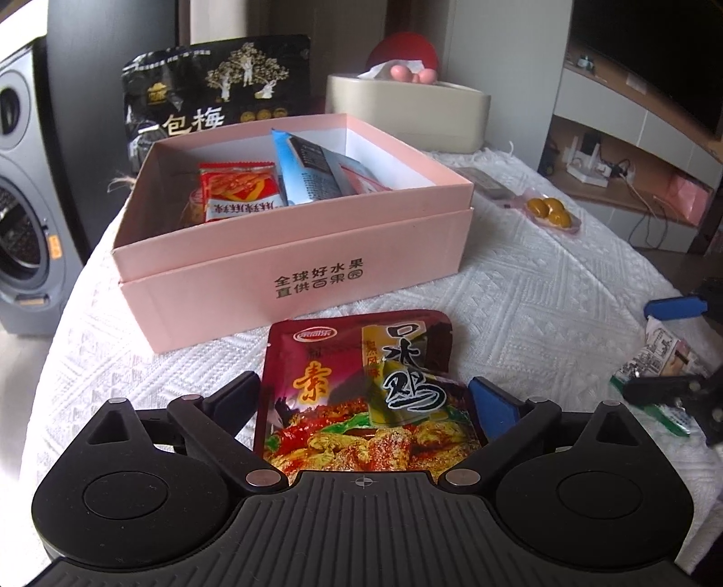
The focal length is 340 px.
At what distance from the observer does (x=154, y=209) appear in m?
0.21

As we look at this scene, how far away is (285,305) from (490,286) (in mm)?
139

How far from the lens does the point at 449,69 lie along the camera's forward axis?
0.85 m

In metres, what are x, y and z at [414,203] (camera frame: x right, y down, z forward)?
(0.027, -0.050, 0.172)

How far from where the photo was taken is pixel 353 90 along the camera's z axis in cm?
36.2

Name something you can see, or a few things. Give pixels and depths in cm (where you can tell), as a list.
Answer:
- pink box (289,253): 15.8 cm
- blue packet (307,167): 21.2 cm
- washing machine (23,190)
- dark red snack packet (362,389): 13.0 cm
- black snack bag (217,95): 32.4 cm

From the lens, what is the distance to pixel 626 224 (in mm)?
1317

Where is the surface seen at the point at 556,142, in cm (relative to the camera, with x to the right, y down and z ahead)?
(94.5, -76.3, 132.2)

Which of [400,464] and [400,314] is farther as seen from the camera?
[400,314]

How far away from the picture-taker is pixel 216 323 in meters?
0.17

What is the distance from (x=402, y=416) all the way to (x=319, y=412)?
3.2cm

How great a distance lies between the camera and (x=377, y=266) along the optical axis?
0.615 feet

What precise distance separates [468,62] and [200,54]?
0.88 m

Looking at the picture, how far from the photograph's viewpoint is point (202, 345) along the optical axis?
6.64 inches

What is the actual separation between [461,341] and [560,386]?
6.5cm

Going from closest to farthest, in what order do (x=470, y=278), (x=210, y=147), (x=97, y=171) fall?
(x=470, y=278) < (x=210, y=147) < (x=97, y=171)

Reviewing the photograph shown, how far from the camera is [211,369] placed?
0.16 meters

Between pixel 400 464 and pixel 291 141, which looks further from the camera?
pixel 291 141
